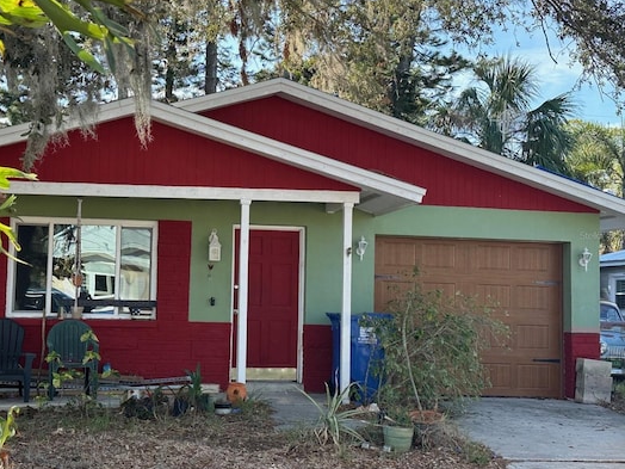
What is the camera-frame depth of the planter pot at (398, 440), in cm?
604.7
